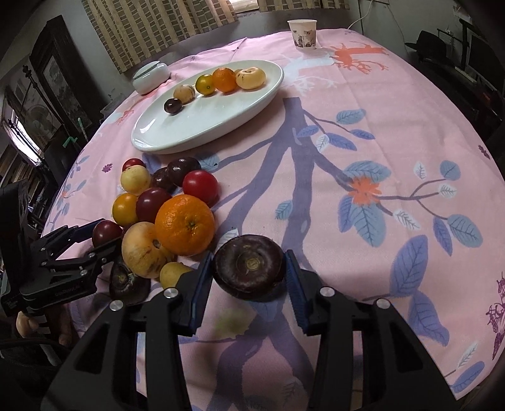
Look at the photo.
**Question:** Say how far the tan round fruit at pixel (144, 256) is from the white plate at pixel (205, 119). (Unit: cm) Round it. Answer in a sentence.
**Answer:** The straight-line distance between the tan round fruit at pixel (144, 256) and the white plate at pixel (205, 119) is 21 centimetres.

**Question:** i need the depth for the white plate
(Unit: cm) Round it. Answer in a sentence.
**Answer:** The camera sees the white plate at a depth of 25 centimetres.

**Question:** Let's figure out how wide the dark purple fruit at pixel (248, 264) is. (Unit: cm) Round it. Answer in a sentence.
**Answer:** The real width of the dark purple fruit at pixel (248, 264) is roughly 4 centimetres.

